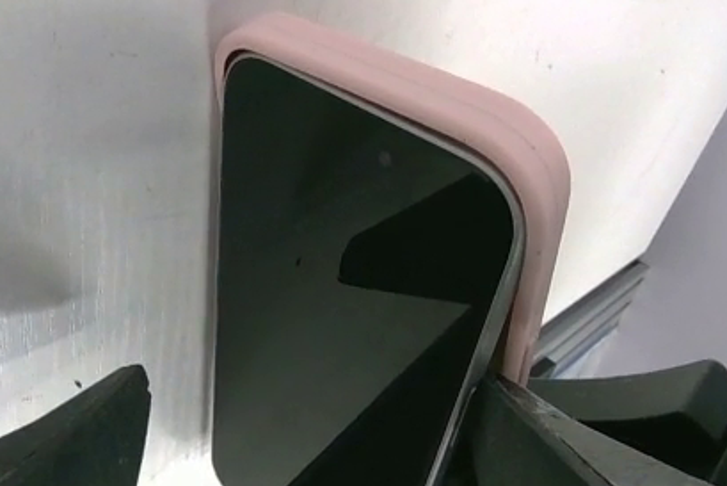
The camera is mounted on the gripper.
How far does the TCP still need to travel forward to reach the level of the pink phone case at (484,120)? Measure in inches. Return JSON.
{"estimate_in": 0.2}
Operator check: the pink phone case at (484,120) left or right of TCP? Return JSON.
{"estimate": "right"}
